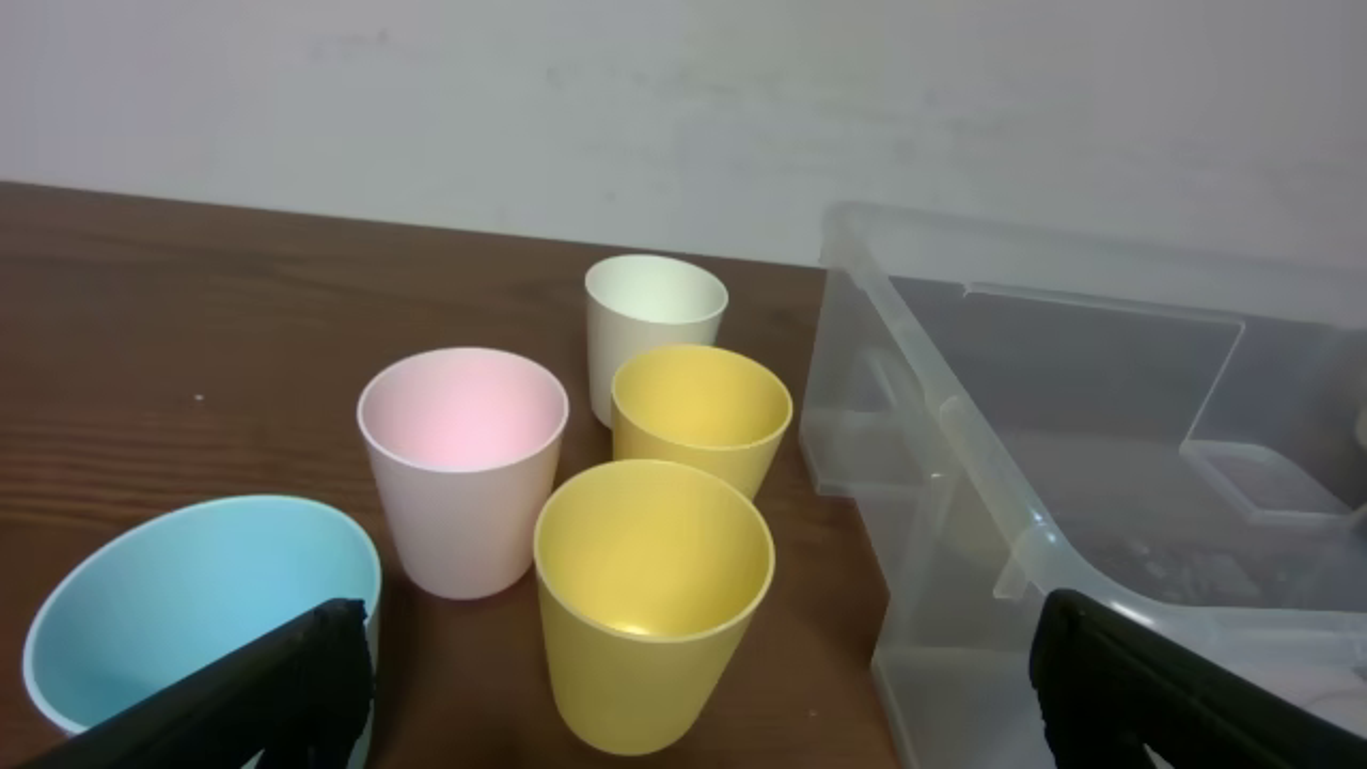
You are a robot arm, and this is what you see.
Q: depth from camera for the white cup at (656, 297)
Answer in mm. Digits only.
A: 390
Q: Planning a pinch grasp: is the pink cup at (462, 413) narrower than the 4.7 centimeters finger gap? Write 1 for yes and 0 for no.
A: 0
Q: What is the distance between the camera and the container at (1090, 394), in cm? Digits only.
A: 44.2
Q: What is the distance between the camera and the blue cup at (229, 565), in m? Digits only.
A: 0.208
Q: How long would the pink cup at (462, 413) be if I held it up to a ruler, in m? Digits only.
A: 0.100
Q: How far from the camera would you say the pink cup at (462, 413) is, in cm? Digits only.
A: 29.4
